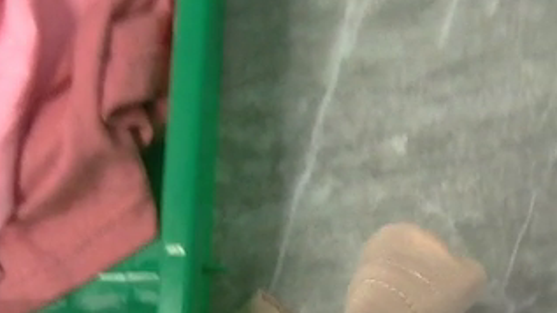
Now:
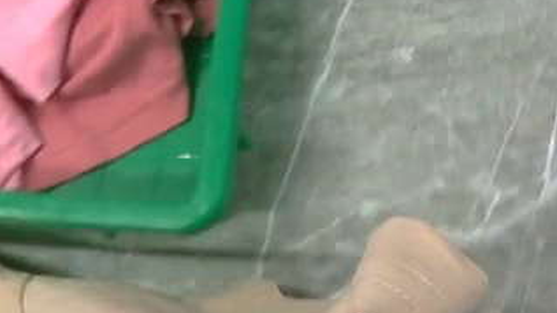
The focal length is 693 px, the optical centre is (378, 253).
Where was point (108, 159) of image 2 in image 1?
[74, 285]
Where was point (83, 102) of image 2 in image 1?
[42, 225]
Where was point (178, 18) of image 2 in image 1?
[136, 129]
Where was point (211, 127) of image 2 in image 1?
[166, 277]
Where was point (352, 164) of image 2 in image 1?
[343, 278]
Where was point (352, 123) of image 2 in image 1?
[340, 231]
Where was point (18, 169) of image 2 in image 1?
out of view
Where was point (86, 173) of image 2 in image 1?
[51, 302]
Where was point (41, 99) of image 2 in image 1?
out of view
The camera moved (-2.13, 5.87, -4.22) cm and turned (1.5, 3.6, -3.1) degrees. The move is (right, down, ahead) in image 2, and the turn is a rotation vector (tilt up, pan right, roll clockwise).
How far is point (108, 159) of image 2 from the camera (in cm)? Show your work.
In image 1: (74, 285)
Lens distortion: small
Without the rotation = (74, 285) rotated by (-1.5, -3.6, 3.1) degrees = (18, 286)
Disparity in y = 286 - 159 = 127 px
Pixels from centre = 286 - 253 = 33 px
Depth = (focal length × move down - pixels from centre × move ahead) / disparity = (693 × 5.87 - 33 × (-4.22)) / 127 = (4067.91 - (-139.26)) / 127 = 4207.17 / 127 = 33.1 cm
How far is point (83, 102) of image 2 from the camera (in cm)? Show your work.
In image 1: (42, 225)
Lens distortion: small
Without the rotation = (42, 225) rotated by (-1.5, -3.6, 3.1) degrees = (-12, 223)
Disparity in y = 223 - 102 = 121 px
Pixels from centre = 223 - 253 = -30 px
Depth = (focal length × move down - pixels from centre × move ahead) / disparity = (693 × 5.87 - (-30) × (-4.22)) / 121 = (4067.91 - 126.6) / 121 = 3941.31 / 121 = 32.6 cm
